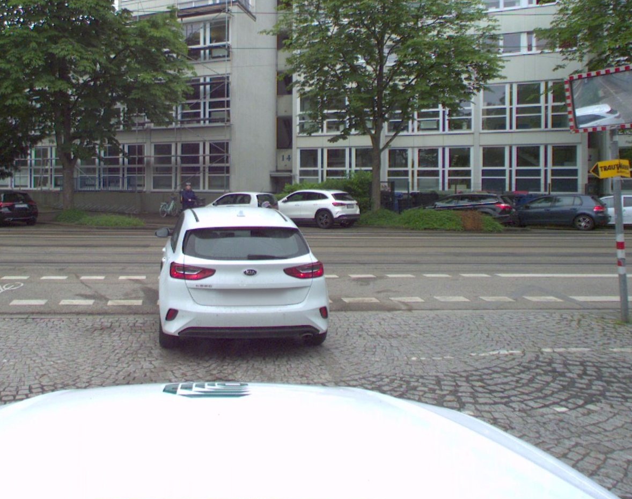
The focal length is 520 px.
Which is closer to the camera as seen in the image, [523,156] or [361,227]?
[361,227]

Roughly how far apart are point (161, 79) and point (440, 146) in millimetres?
20337

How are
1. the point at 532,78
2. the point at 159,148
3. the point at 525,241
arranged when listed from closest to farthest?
the point at 525,241, the point at 159,148, the point at 532,78

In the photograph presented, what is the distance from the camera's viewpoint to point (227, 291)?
16.4 feet

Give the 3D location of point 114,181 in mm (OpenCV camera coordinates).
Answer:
(-11791, -3835, 28558)

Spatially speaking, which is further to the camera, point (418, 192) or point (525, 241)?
point (418, 192)

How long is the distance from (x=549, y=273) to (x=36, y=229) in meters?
15.9

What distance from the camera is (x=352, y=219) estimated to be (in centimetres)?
2196

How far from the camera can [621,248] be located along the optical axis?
294 inches

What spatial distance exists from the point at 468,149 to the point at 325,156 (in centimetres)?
927

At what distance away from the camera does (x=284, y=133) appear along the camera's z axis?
128 ft

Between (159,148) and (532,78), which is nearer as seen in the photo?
(159,148)

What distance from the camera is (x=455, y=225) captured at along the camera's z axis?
21.9 metres

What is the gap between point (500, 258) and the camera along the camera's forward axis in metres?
13.3

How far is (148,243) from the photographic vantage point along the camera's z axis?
13819mm

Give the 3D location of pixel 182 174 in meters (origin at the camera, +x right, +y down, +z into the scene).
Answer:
(-7.86, -4.29, 29.20)

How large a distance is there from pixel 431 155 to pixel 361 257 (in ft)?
96.0

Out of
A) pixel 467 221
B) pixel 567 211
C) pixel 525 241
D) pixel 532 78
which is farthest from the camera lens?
pixel 532 78

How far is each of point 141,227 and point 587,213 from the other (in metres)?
17.8

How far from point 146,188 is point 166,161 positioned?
2475 millimetres

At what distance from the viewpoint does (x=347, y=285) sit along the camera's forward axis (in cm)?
912

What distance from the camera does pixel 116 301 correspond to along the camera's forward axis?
7.56 metres

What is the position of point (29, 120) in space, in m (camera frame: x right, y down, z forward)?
(-14.60, -6.39, 23.73)
